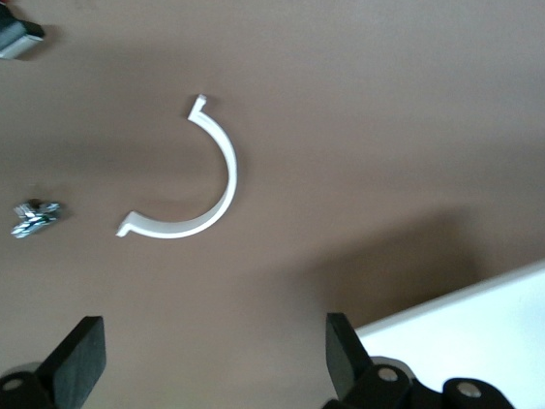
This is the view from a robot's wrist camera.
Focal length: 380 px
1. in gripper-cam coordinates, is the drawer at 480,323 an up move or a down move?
The answer is down.
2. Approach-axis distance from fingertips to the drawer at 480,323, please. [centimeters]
18.2 cm ahead.
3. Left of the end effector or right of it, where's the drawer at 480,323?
Right, I think.
